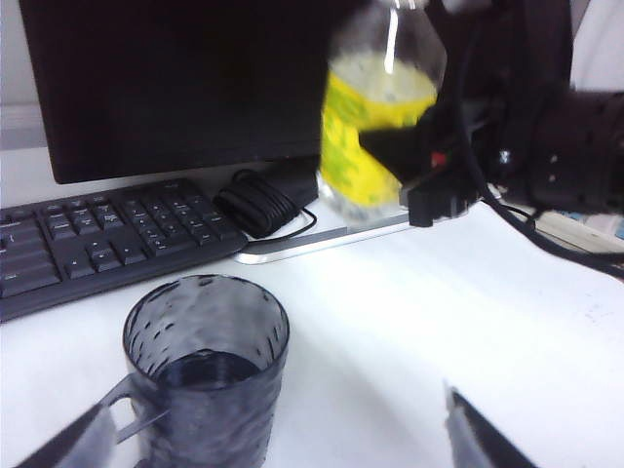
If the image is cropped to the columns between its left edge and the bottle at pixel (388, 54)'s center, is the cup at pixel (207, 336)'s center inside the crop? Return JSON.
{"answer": "yes"}

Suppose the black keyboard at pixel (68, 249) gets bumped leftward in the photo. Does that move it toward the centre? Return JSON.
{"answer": "no"}

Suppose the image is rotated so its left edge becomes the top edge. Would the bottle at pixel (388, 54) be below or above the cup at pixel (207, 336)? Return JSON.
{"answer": "below"}

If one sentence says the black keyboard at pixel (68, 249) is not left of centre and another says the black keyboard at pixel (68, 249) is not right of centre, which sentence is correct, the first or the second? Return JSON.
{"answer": "the second"}

